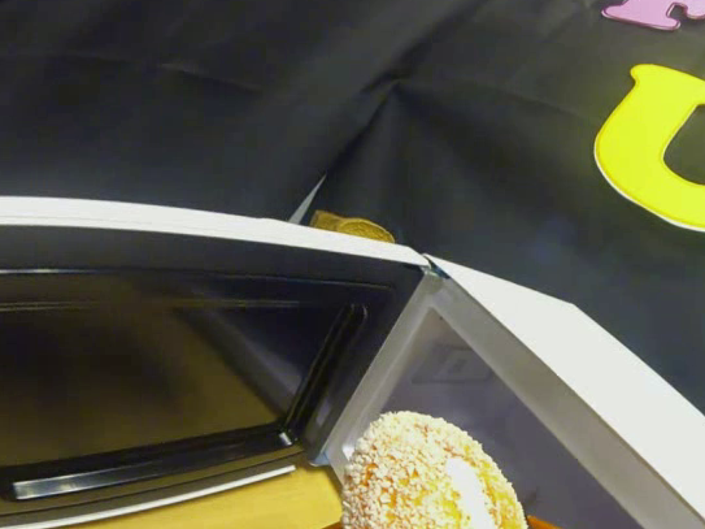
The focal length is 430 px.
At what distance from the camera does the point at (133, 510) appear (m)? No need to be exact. About 0.22 meters from the camera.
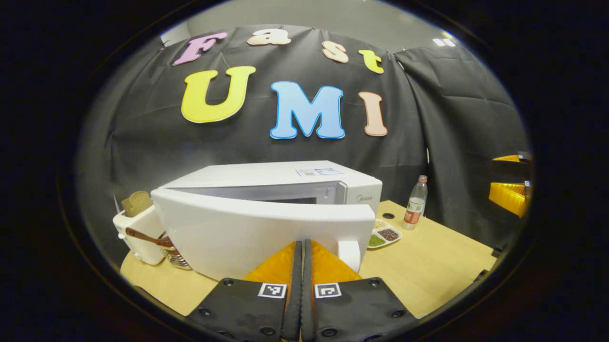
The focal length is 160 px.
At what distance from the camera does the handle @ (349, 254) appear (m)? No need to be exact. About 0.12 meters from the camera.
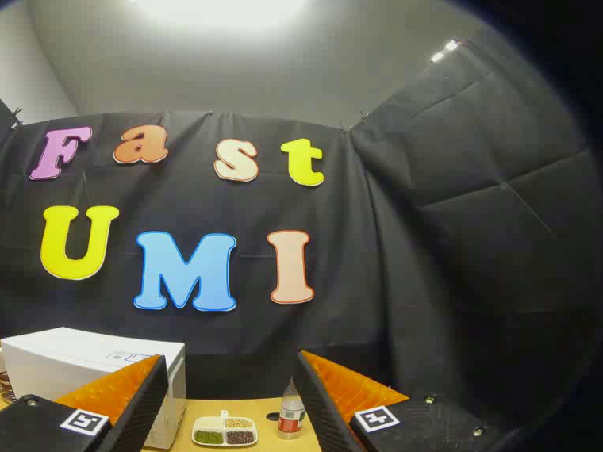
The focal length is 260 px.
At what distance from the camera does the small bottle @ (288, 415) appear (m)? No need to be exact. About 0.41 meters from the camera.
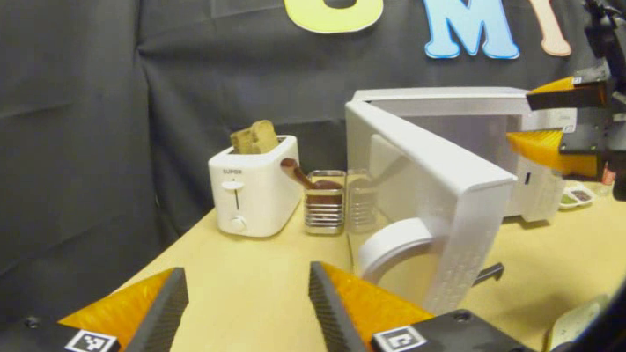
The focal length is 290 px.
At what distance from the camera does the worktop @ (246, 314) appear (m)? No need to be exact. About 0.34 meters from the camera.
